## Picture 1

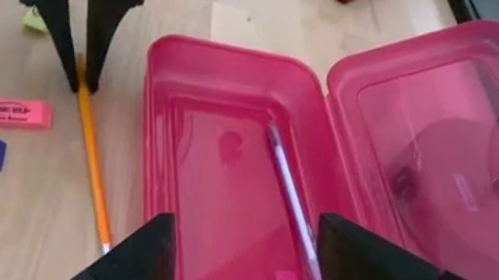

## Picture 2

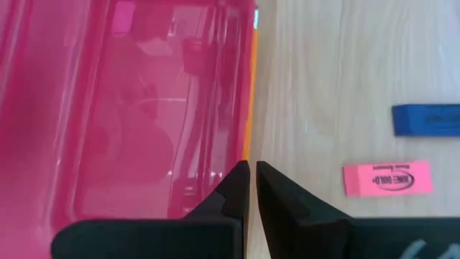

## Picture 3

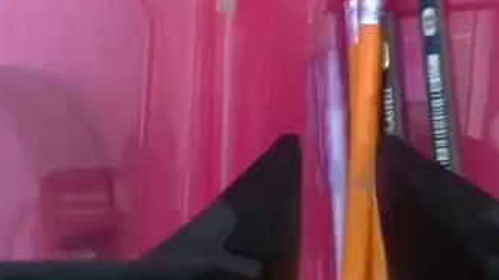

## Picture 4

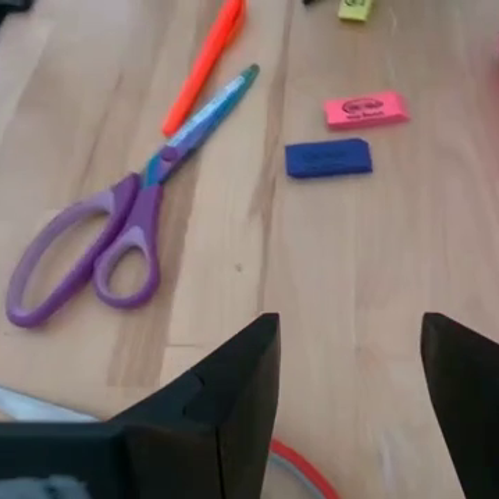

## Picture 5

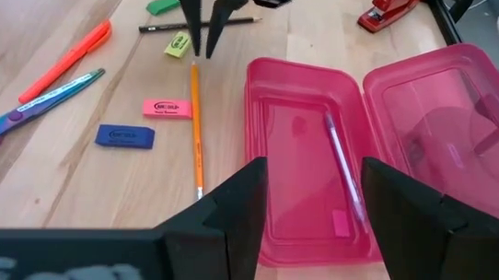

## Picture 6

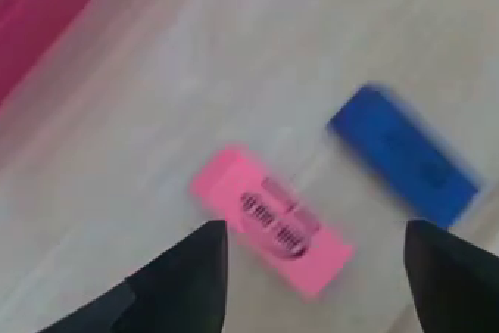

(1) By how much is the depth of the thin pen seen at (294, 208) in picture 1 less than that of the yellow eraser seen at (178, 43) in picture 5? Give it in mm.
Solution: 55 millimetres
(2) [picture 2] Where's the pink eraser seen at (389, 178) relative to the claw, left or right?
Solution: right
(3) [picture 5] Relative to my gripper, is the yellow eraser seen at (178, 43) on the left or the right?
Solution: left
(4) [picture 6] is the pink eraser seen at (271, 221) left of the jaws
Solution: yes
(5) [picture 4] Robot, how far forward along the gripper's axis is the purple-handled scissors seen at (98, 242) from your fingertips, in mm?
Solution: 134 millimetres
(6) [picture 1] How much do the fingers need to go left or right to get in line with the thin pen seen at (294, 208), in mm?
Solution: right 53 millimetres
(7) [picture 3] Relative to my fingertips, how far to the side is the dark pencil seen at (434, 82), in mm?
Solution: right 28 millimetres
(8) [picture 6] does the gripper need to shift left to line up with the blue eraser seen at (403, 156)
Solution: no
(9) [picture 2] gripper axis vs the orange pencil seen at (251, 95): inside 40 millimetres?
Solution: yes
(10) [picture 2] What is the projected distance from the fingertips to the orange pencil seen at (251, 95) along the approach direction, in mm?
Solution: 61 millimetres
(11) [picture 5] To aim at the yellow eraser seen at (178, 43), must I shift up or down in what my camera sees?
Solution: up
